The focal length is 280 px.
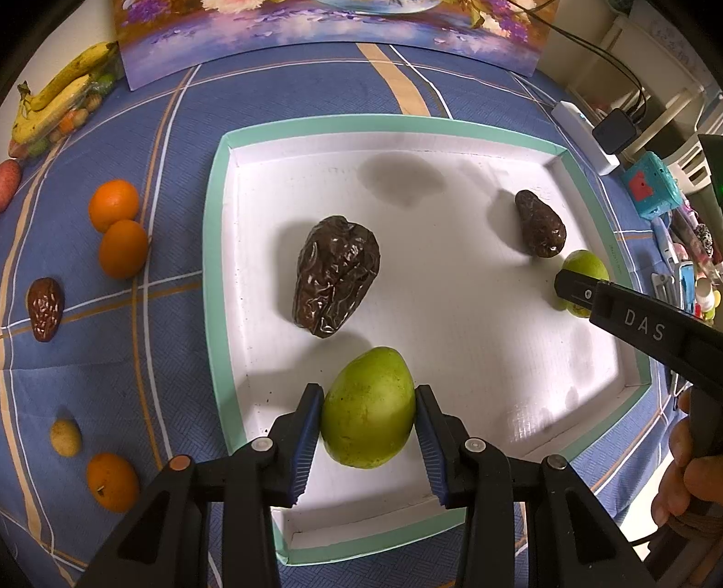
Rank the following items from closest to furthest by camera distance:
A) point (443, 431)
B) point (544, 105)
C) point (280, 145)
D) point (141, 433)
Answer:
point (443, 431), point (141, 433), point (280, 145), point (544, 105)

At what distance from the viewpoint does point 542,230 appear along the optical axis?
15.0cm

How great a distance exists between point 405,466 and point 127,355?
168 mm

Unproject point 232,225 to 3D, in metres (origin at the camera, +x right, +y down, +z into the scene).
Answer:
(-0.074, -0.041, 0.148)

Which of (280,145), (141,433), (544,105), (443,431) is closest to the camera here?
(443,431)

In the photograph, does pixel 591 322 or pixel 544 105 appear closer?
pixel 591 322

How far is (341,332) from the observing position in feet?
0.457

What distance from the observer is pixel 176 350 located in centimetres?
12.6

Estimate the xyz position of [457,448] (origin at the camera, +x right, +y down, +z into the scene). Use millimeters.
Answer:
(28, 45, 70)

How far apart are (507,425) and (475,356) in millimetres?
48

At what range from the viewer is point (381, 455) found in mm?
93

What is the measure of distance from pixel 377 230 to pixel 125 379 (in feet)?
0.571

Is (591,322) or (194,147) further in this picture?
(194,147)

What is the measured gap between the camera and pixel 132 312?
127 mm

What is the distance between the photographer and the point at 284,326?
5.37 inches

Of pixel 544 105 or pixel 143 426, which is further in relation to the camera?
pixel 544 105

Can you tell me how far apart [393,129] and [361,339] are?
141 mm

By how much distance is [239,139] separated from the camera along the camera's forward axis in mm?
142

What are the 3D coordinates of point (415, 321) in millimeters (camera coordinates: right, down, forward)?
(29, 14, 147)

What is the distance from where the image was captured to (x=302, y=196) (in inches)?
6.35

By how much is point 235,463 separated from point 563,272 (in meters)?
0.194

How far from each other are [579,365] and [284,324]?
0.201 meters

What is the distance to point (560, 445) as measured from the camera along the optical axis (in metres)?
0.128
